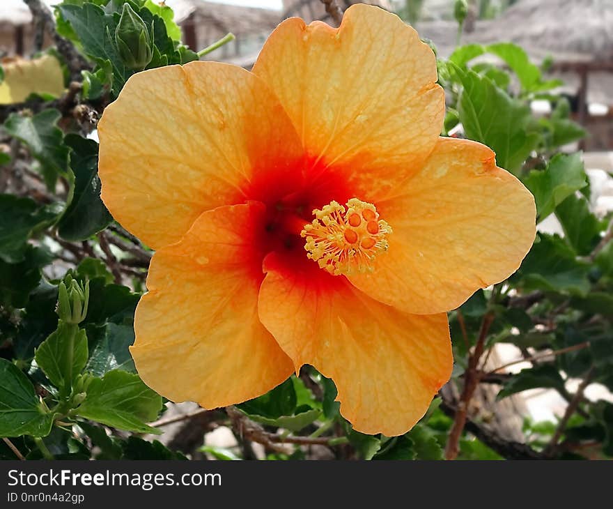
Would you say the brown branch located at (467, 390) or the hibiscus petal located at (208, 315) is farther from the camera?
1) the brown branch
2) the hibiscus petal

1

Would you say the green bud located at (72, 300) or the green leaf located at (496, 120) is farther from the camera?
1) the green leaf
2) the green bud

1

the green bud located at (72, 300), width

0.009 m.

